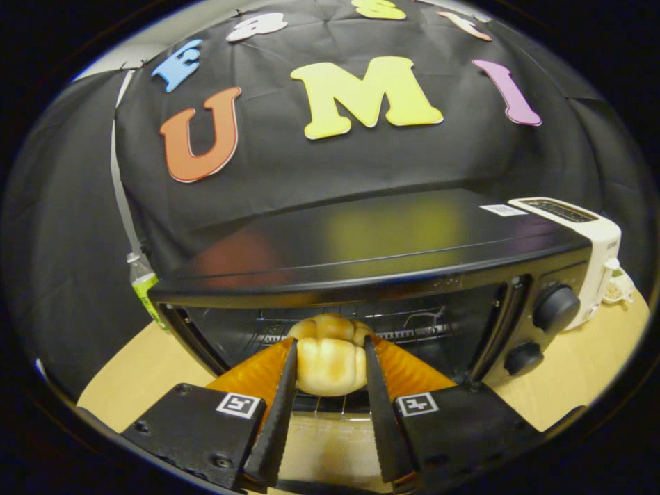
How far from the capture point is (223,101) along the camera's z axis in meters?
0.437

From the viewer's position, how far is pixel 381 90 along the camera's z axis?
404 mm

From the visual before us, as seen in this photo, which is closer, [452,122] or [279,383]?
[279,383]

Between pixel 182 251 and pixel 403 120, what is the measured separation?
728 mm

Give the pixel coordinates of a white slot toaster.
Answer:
(584, 240)

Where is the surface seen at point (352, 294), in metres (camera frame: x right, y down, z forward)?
(0.010, 0.023, 0.095)

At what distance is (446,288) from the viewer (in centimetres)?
9.1

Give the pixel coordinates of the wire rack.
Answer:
(326, 407)

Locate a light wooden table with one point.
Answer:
(577, 366)

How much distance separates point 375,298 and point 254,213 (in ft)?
1.549

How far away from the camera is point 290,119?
448 mm

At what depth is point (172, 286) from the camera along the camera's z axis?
0.421 feet

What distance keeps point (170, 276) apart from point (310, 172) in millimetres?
402

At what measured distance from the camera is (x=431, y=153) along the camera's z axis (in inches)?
16.89

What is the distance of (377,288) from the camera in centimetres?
9.3

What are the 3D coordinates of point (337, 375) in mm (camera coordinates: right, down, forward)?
(4, 82, 105)

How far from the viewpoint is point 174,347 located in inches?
11.53

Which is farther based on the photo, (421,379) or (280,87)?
(280,87)

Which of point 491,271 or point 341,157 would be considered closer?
point 491,271

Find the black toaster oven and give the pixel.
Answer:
(367, 274)

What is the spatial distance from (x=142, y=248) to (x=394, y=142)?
865 mm

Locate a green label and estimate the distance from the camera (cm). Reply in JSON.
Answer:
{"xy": [143, 285], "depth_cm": 29.8}
